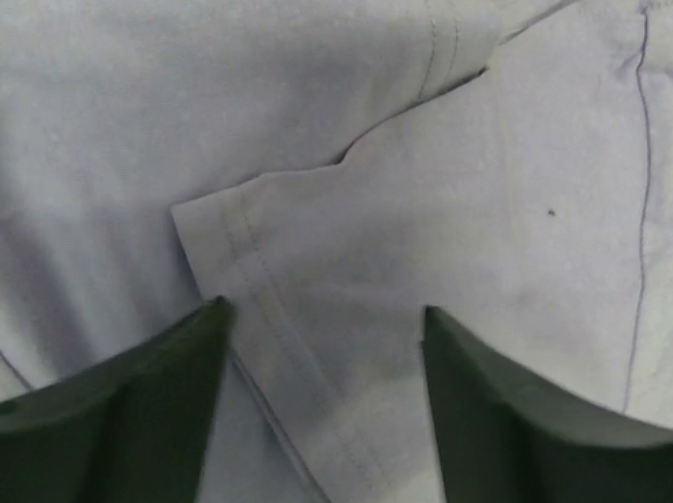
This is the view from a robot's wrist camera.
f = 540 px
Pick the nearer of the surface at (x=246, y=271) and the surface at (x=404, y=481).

The surface at (x=246, y=271)

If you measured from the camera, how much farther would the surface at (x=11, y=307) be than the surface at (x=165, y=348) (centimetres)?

2.9cm

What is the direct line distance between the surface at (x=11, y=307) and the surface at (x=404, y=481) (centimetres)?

13.6cm

